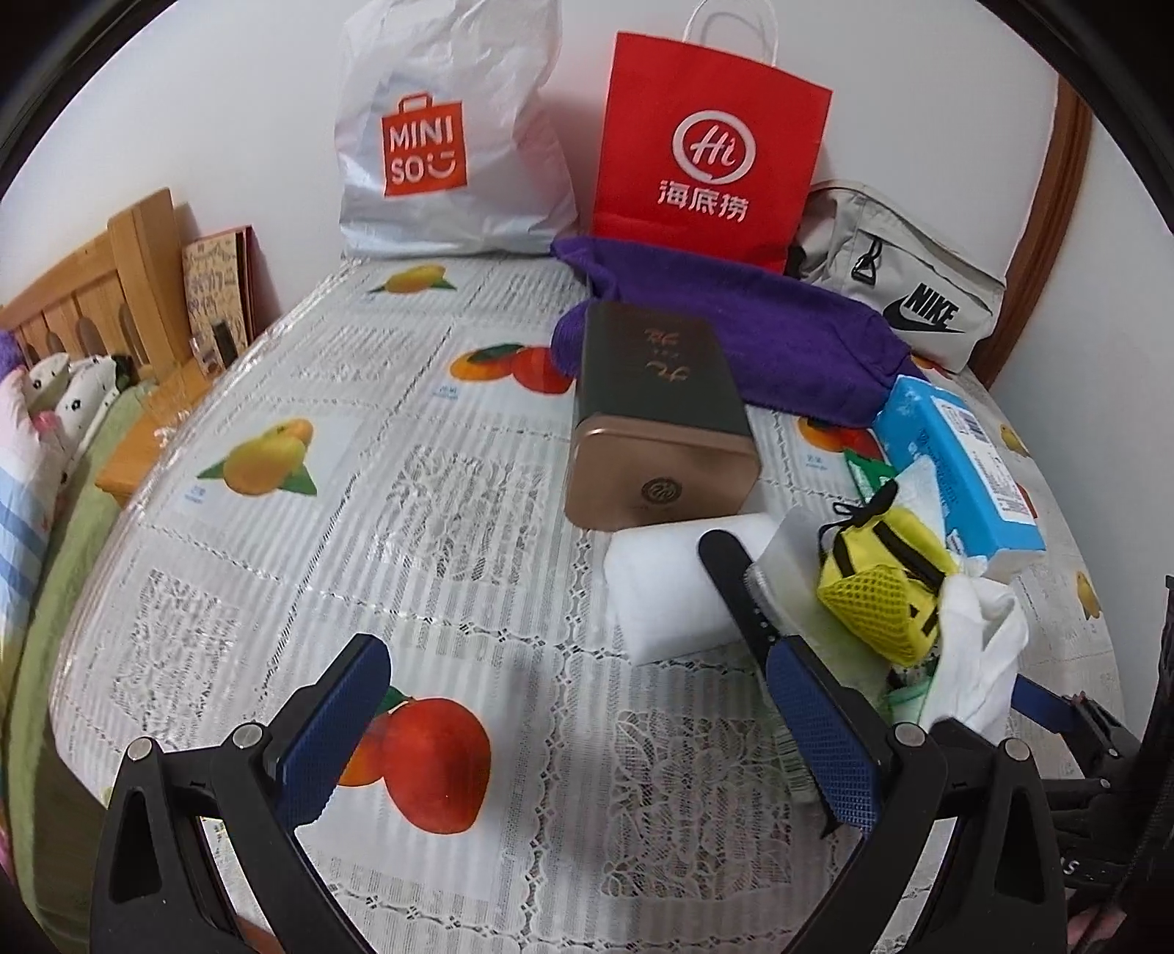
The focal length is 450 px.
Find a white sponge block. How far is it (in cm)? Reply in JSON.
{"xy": [666, 604], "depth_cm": 16.4}
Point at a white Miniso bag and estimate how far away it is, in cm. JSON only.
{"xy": [450, 153], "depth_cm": 29.5}
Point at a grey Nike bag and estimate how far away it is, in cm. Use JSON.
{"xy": [866, 249], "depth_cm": 39.2}
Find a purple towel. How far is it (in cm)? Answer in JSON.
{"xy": [813, 352], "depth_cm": 36.9}
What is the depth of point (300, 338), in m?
0.30
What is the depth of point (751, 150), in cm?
32.8
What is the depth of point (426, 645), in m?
0.17
